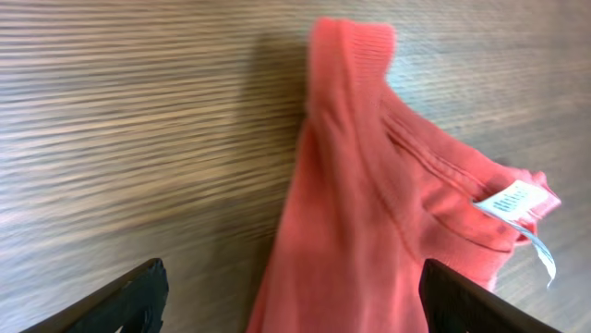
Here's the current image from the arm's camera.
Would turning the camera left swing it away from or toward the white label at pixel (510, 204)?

away from

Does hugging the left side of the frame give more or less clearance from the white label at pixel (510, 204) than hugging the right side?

more

